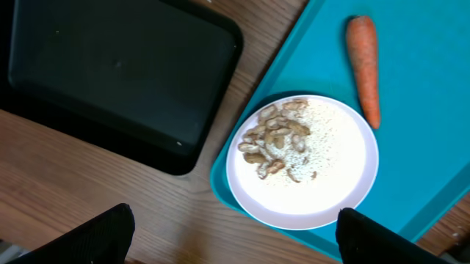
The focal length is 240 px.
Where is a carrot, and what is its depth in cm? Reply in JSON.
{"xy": [361, 36], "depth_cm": 23.9}
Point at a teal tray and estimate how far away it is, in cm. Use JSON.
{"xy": [421, 184], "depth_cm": 31.8}
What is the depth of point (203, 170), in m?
0.33
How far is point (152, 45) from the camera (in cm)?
27.5
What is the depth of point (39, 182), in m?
0.35
